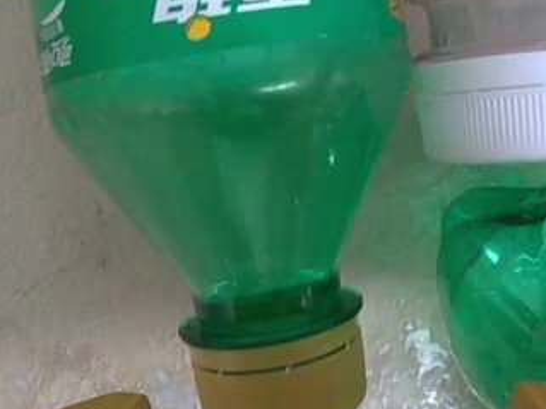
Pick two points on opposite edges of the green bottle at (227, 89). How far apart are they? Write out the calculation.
Physical size: about 5.4 cm
Opposite edges: (52, 116), (407, 63)
Apparent size = sqrt((407 - 52)^2 + (116 - 63)^2) = 359 px
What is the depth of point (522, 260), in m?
0.116
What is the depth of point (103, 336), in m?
0.147
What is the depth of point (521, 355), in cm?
11.8
